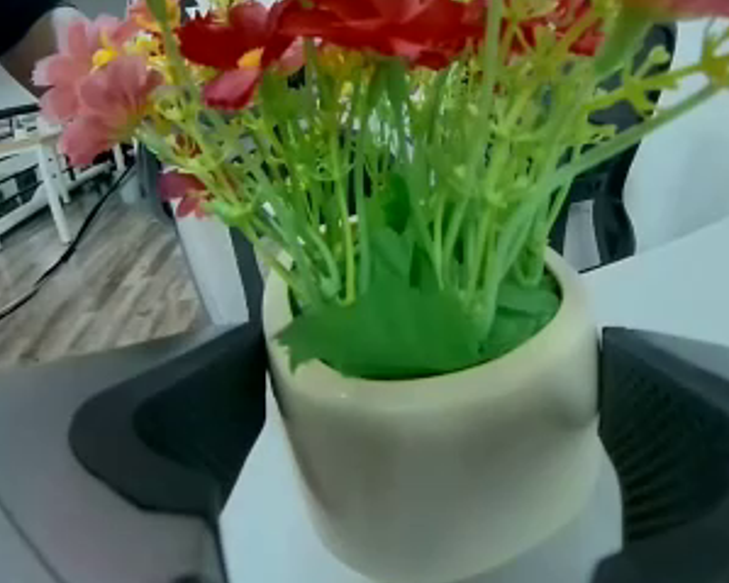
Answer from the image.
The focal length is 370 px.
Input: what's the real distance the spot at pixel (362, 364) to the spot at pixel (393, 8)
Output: About 72 mm, straight-line.
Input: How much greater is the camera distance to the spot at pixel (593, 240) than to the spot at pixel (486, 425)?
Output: Roughly 631 mm.
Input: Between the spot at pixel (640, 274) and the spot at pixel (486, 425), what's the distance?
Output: Straight line: 286 mm.
